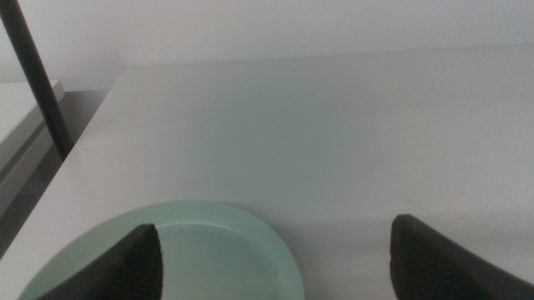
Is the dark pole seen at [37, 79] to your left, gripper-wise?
Yes

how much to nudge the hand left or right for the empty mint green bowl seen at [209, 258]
Should be 4.7 cm left.

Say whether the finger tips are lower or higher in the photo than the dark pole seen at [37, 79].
The finger tips are lower in the photo.

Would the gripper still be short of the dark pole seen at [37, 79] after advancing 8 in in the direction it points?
Yes

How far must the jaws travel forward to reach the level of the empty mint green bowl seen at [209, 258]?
13.8 cm or so.

